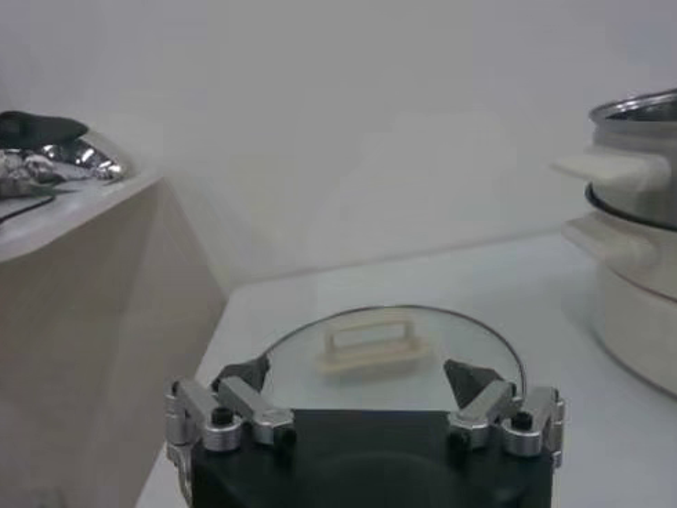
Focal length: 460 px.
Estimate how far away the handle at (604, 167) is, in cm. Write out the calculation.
Real size ≈ 8.0 cm
Endpoints: (555, 161), (668, 176)
Apparent size = √((668 − 555)² + (176 − 161)²) = 114 px
Depth = focal length × real size / apparent size = 460 × 8.0 / 114 = 32.3 cm
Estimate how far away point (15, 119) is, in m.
0.60
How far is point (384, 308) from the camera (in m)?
0.59
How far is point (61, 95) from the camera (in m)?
0.65
